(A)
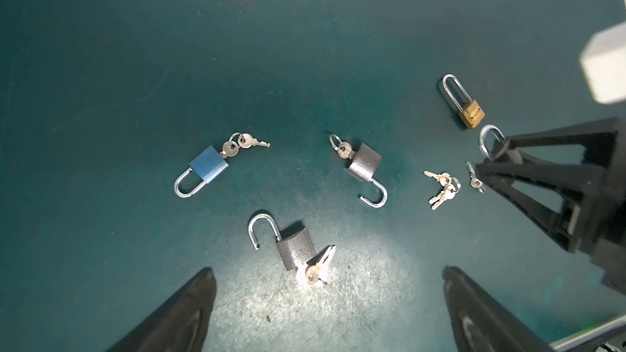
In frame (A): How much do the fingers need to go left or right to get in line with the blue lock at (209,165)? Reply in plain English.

About 10.6 cm left.

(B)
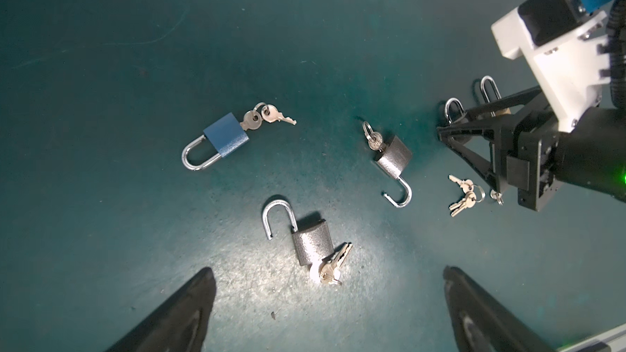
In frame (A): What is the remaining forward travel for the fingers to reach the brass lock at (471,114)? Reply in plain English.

23.0 cm more.

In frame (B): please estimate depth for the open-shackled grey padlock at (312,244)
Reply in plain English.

Around 20.2 cm.

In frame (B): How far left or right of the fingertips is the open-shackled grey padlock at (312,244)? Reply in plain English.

Roughly 1.2 cm left.

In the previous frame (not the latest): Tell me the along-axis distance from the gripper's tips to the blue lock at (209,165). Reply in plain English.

That'd be 12.5 cm.

